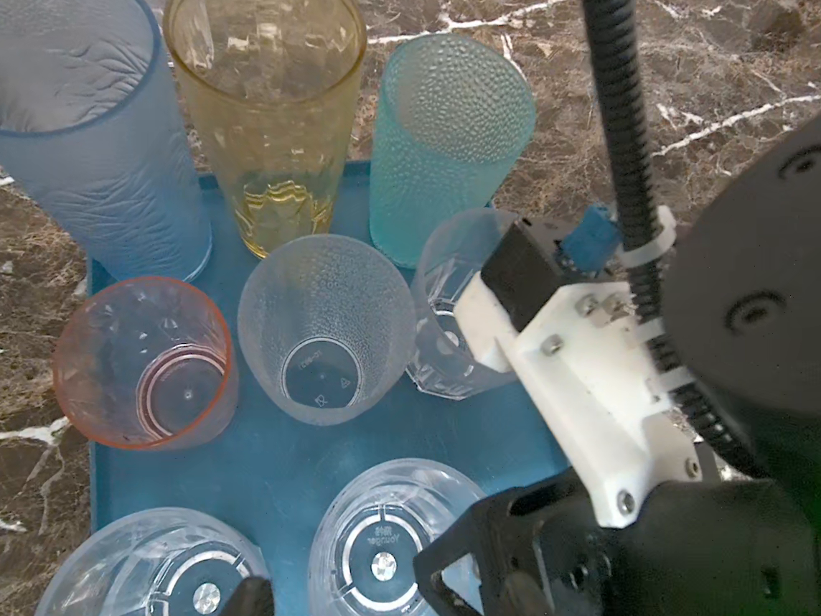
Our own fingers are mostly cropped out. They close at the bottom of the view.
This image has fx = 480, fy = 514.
Distance, please: fingertips to the frosted blue tumbler seen at column 47, row 59.
A) 248 mm
B) 115 mm
A) 248 mm

The distance from the gripper fingertips to the tray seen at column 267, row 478 is what?
A) 96 mm
B) 47 mm
C) 196 mm
D) 23 mm
C) 196 mm

